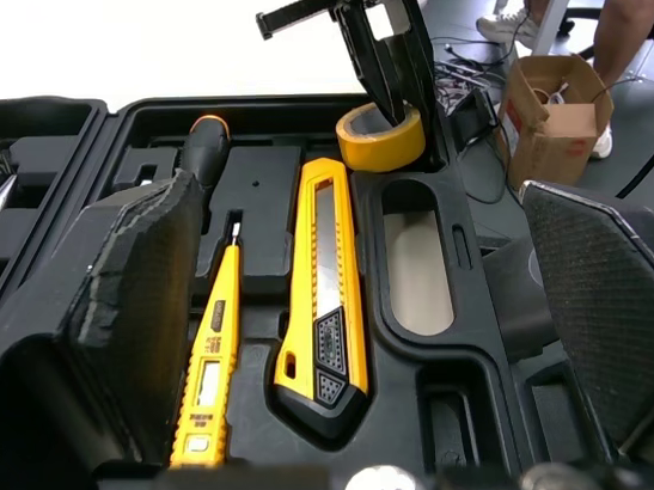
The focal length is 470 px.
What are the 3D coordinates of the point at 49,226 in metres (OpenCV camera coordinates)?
(-0.121, -0.008, 0.205)

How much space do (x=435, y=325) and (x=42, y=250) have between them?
0.166 meters

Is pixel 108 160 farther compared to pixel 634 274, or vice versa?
pixel 108 160

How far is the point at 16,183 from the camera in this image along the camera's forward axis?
239mm

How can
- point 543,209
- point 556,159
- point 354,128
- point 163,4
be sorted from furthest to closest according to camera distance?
point 556,159, point 163,4, point 354,128, point 543,209

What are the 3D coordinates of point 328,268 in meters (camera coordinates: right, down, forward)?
(0.001, 0.010, 0.196)

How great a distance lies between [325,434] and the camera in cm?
16.3

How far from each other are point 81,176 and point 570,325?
22.4 centimetres

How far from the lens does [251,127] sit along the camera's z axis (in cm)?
25.9

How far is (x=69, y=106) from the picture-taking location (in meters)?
0.265

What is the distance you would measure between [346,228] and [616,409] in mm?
148

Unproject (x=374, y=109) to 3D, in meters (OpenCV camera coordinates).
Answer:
(0.025, -0.071, 0.243)

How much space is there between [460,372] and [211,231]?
0.390 feet

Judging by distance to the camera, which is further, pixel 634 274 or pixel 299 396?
pixel 299 396

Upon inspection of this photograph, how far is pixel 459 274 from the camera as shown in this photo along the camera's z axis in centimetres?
19.2

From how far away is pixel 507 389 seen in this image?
0.526 feet

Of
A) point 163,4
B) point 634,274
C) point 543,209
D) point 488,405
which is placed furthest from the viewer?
point 163,4

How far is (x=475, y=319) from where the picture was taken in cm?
17.9

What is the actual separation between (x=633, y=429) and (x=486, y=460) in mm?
104

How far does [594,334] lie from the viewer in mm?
76

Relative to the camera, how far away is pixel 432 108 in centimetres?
23.9

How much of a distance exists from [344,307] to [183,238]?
0.357 ft

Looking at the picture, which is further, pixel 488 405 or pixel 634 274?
pixel 488 405
